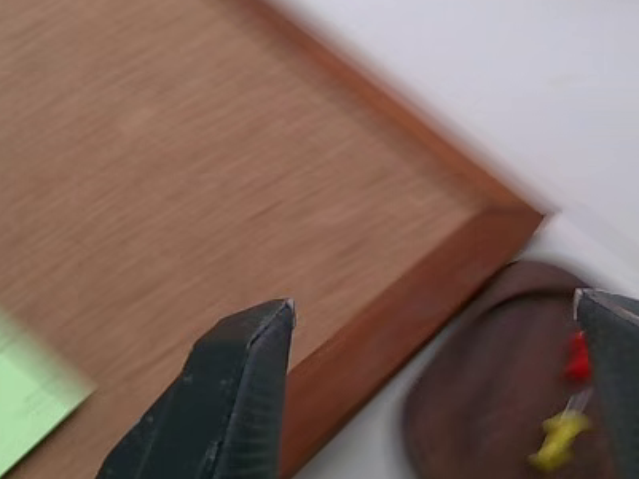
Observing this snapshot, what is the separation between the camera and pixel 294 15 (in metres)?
0.25

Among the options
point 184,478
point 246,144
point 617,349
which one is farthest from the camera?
point 246,144

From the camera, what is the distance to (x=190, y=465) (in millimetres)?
64

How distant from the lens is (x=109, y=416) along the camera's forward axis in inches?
6.02

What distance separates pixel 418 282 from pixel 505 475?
0.192ft

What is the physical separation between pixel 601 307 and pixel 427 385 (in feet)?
0.27

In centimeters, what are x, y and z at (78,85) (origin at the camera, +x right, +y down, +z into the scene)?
(-7.8, -5.0, 21.3)

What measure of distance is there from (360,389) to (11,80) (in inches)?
5.86

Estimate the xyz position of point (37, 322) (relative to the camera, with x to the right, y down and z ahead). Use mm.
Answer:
(-71, 21, 164)

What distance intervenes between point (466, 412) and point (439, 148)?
9.5 cm

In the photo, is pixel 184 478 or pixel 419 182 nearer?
pixel 184 478

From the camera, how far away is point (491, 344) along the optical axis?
17.9 centimetres

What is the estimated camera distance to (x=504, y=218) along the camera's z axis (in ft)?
0.66

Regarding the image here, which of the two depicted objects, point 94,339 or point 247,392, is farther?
point 94,339

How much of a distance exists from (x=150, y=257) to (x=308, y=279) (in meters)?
0.04

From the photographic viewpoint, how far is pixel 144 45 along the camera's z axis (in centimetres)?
22.8

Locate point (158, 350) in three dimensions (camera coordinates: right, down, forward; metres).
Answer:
(-0.041, 0.029, 0.164)

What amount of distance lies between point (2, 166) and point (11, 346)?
0.194 feet

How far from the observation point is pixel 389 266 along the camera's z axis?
7.43 inches

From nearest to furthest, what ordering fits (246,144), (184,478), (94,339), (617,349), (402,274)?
(184,478), (617,349), (94,339), (402,274), (246,144)

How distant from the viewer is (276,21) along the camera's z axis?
24.5cm

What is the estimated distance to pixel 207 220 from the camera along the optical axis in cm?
19.0
